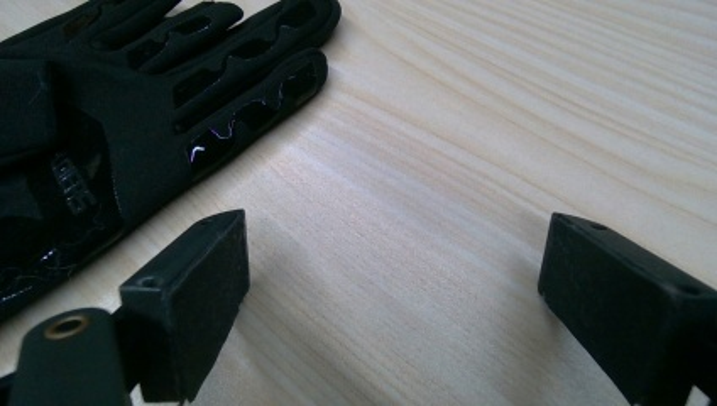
Depth comparison of the surface at (352, 345) and the surface at (687, 185): the farther is the surface at (687, 185).
From the viewpoint of this photo, the surface at (218, 388) is 91 millimeters away.
The camera depth at the surface at (288, 237) is 110 millimeters.
The distance from the camera to the surface at (613, 29) is 155 millimeters.
Relative to the camera, the surface at (489, 320) sits at a depth of 99 millimeters.
The photo places the surface at (342, 295) at a depth of 102 millimeters.
The distance of the surface at (342, 295) from the surface at (613, 29) is about 160 millimeters.
